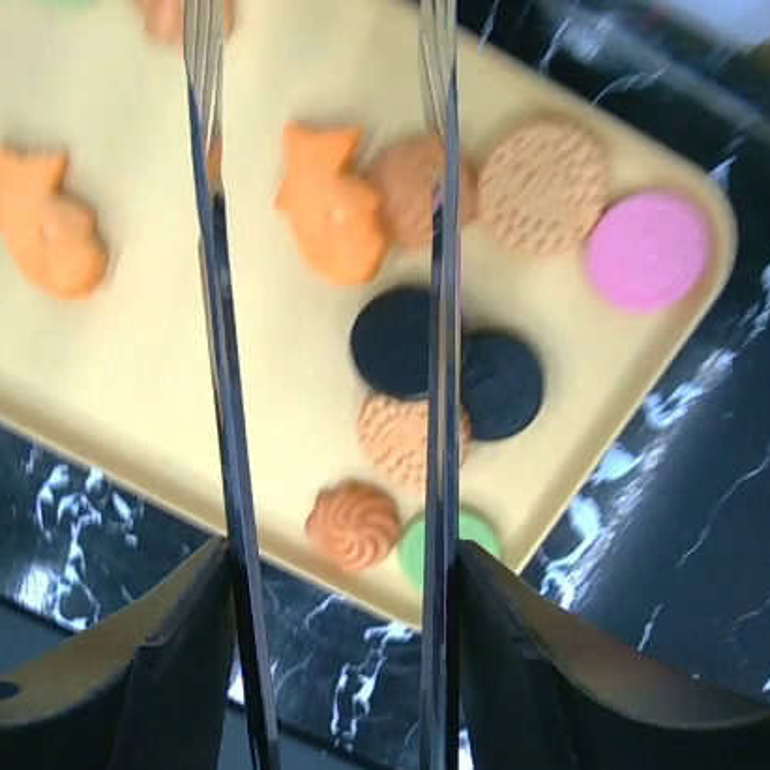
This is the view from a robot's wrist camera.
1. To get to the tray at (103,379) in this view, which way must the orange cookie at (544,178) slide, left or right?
Left
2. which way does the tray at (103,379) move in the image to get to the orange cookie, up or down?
Up
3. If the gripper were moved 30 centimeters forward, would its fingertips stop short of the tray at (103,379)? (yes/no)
No
